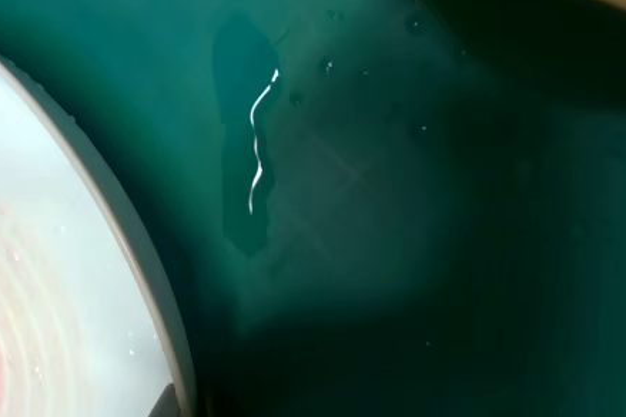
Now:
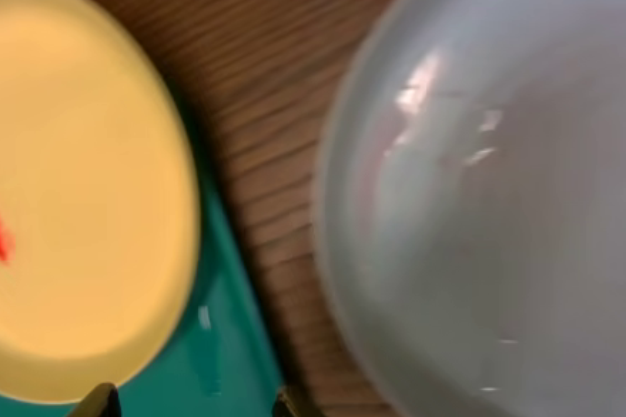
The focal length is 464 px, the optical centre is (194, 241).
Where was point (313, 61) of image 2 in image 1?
out of view
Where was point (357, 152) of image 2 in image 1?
out of view
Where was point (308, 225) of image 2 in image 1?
out of view
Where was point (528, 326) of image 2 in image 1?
out of view
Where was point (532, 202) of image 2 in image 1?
out of view
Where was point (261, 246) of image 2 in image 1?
out of view
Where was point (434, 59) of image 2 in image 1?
out of view
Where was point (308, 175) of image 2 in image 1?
out of view
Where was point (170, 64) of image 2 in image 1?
out of view
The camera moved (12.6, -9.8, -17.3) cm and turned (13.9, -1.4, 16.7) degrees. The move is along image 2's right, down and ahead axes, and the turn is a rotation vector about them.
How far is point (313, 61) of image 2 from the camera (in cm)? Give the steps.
Match in image 1: out of view, so can't triangulate
Depth by eye: about 17.7 cm
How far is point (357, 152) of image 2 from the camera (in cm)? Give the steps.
Match in image 1: out of view, so can't triangulate
Depth by eye: about 16.3 cm
